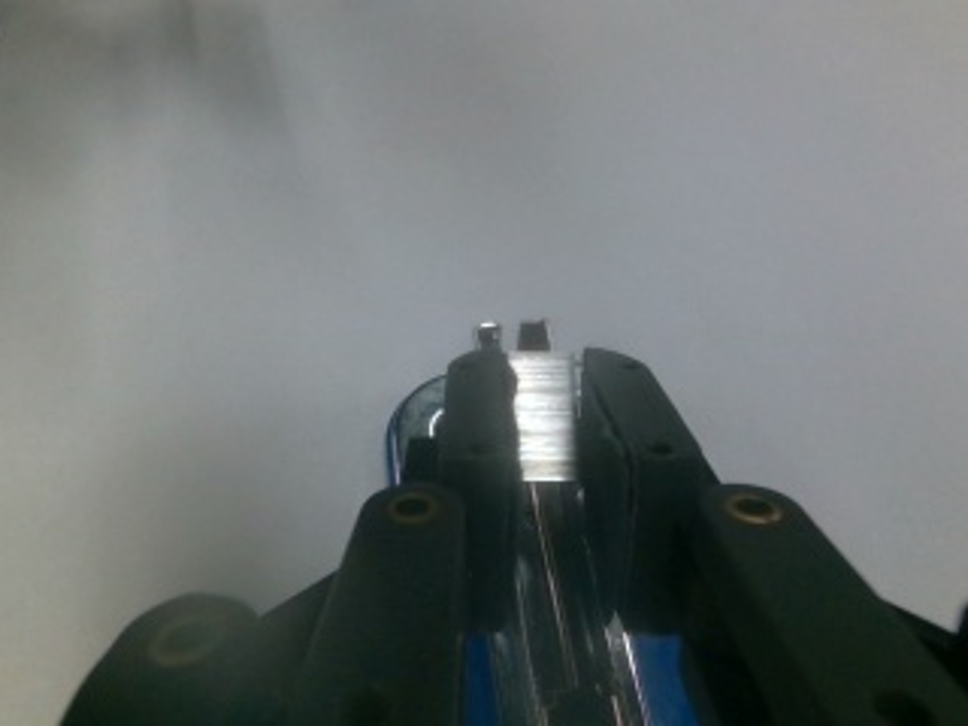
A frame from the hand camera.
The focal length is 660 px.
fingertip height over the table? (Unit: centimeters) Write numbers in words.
Five centimetres.
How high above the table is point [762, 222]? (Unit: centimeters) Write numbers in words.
Zero centimetres.
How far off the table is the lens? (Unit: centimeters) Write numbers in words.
Fifteen centimetres.
